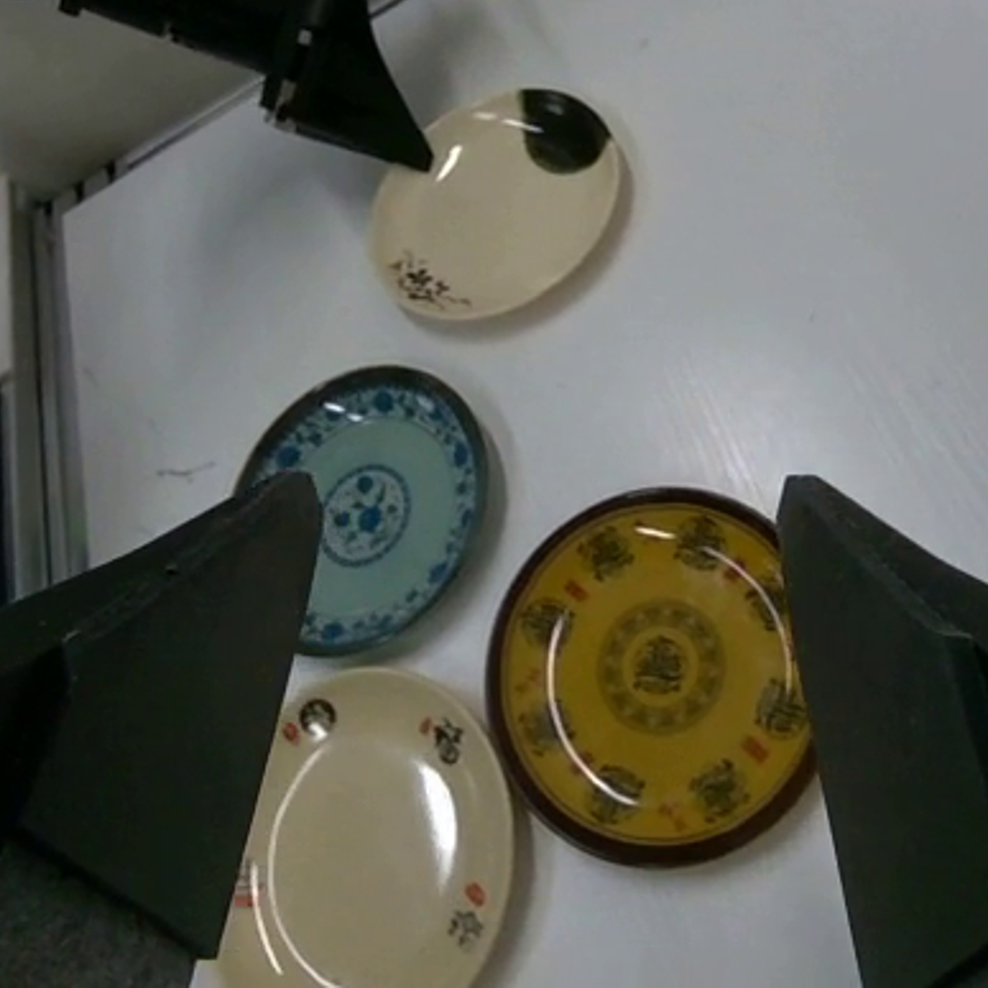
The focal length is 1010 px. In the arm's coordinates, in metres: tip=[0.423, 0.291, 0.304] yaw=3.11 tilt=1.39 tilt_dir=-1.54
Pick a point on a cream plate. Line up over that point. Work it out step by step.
Cream plate: at (473, 236)
Where the gripper would land: (816, 759)
Gap right in the image ≈ -0.160 m
Gap up in the image ≈ 0.281 m
Image right, in the arm's axes = (cos(yaw), sin(yaw)) = (cos(3.11), sin(3.11)) = (-1.000, 0.032)
Image up, in the arm's axes = (-sin(yaw), cos(yaw)) = (-0.032, -1.000)
Move = gap right * image right + gap up * image up = -0.160 * (-1.000, 0.032) + 0.281 * (-0.032, -1.000) = (0.151, -0.286) m
Goal = tip + move = (0.423, 0.291) + (0.151, -0.286) = (0.574, 0.005) m
Length of the move = sqrt(0.151^2 + (-0.286)^2) = 0.323 m
Lined up already (within 0.02 m)? 0.323 >= 0.02, so no
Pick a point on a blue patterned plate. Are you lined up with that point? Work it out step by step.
Blue patterned plate: at (389, 440)
Where the gripper would land: (816, 759)
Gap right in the image ≈ -0.201 m
Gap up in the image ≈ 0.164 m
Image right, in the arm's axes = (cos(yaw), sin(yaw)) = (cos(3.11), sin(3.11)) = (-1.000, 0.032)
Image up, in the arm's axes = (-sin(yaw), cos(yaw)) = (-0.032, -1.000)
Move = gap right * image right + gap up * image up = -0.201 * (-1.000, 0.032) + 0.164 * (-0.032, -1.000) = (0.196, -0.170) m
Goal = tip + move = (0.423, 0.291) + (0.196, -0.170) = (0.619, 0.121) m
Length of the move = sqrt(0.196^2 + (-0.170)^2) = 0.259 m
Lined up (within 0.02 m)? 0.259 >= 0.02, so no
